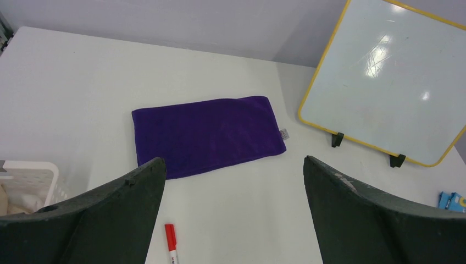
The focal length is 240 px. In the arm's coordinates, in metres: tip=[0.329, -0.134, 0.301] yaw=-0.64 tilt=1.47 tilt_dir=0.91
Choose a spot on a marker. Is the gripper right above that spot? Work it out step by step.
Marker: at (168, 226)
Going straight down, the gripper lands at: (195, 241)
Gap right in the image: about -0.045 m
Gap up in the image: about 0.018 m
Image right, in the arm's axes = (cos(yaw), sin(yaw)) = (cos(-0.64), sin(-0.64)) = (0.802, -0.597)
Image up, in the arm's axes = (-sin(yaw), cos(yaw)) = (0.597, 0.802)
Move = gap right * image right + gap up * image up = -0.045 * (0.802, -0.597) + 0.018 * (0.597, 0.802) = (-0.025, 0.041) m
New position = tip + move = (0.329, -0.134) + (-0.025, 0.041) = (0.304, -0.093) m
Distance to move = sqrt((-0.025)^2 + 0.041^2) = 0.048 m
Lined up (within 0.02 m)? 0.048 >= 0.02, so no
